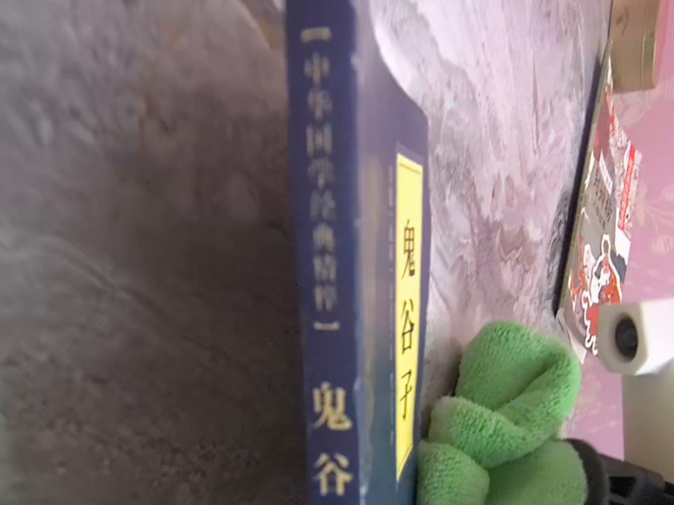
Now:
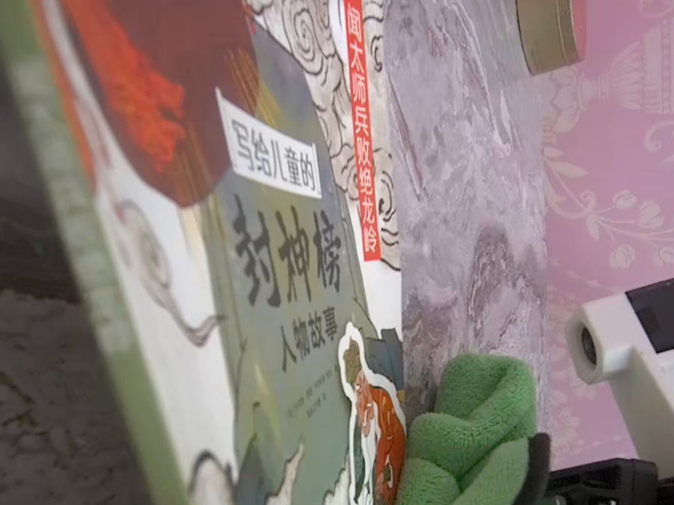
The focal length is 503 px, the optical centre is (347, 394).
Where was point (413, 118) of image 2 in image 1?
[541, 89]
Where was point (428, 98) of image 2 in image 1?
[550, 75]
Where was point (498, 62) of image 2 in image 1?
[593, 54]
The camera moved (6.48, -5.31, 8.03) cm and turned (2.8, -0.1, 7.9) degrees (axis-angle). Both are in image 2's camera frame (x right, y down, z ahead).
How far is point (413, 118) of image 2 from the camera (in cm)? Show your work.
Match in image 1: (541, 89)
Lens distortion: small, but non-square pixels can throw off triangulation
Depth: about 23.9 cm
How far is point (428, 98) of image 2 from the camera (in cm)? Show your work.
Match in image 1: (550, 75)
Lens distortion: small, but non-square pixels can throw off triangulation
Depth: about 25.4 cm
